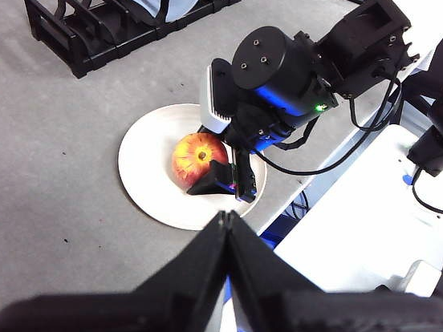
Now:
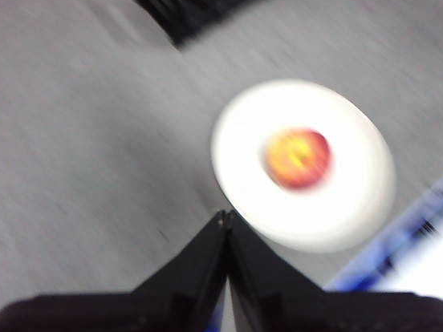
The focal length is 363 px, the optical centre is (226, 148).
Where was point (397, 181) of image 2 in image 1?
[277, 179]
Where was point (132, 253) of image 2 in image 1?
[39, 264]
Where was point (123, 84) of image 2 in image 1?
[24, 108]
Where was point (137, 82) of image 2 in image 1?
[38, 106]
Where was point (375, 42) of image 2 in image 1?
hidden
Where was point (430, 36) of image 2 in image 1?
hidden
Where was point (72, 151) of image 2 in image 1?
out of view
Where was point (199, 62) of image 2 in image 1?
[101, 88]
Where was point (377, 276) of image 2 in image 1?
hidden
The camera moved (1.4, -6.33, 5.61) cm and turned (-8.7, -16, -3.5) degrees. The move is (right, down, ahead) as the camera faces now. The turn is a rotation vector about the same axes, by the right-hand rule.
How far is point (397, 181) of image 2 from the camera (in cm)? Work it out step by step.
In image 1: (277, 179)
Lens distortion: small
With the camera's turn undone = (277, 179) rotated by (8.7, 16, 3.5) degrees = (387, 130)
Shift in y = 130 − 181 = -51 px
Pixels from centre = 130 − 148 = -18 px
Depth = (focal length × move down − pixels from centre × move ahead) / shift = (363 × (-6.33) − (-18) × 5.61) / (-51) = (-2297.79 − (-100.98)) / (-51) = -2196.81 / (-51) = 43.1 cm
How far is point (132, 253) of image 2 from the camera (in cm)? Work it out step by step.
In image 1: (39, 264)
Lens distortion: small
With the camera's turn undone = (39, 264) rotated by (8.7, 16, 3.5) degrees = (153, 190)
Shift in y = 190 − 253 = -63 px
Pixels from centre = 190 − 148 = 42 px
Depth = (focal length × move down − pixels from centre × move ahead) / shift = (363 × (-6.33) − 42 × 5.61) / (-63) = (-2297.79 − 235.62) / (-63) = -2533.41 / (-63) = 40.2 cm
